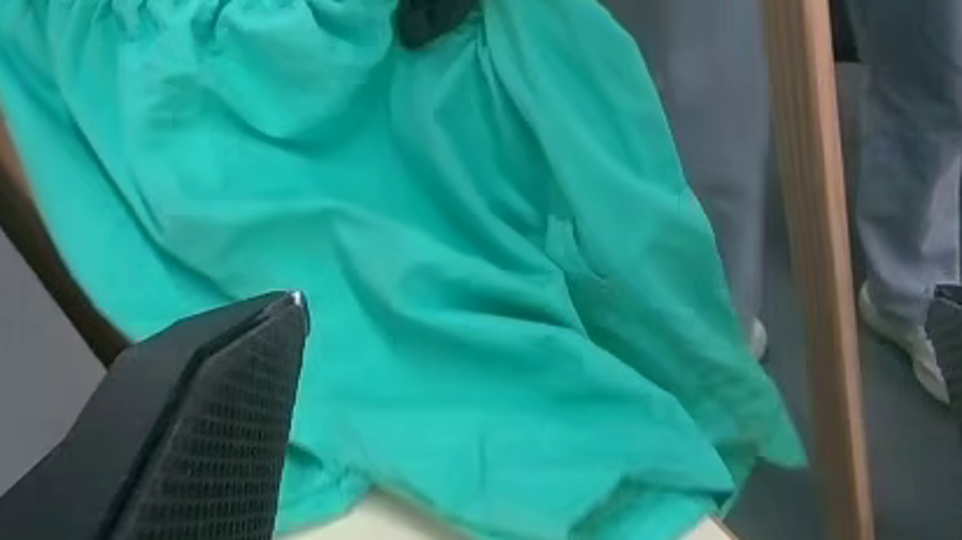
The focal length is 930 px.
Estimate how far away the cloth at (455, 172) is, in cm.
35.3
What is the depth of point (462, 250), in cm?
35.7
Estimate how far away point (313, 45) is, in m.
0.341
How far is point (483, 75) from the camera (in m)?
0.337
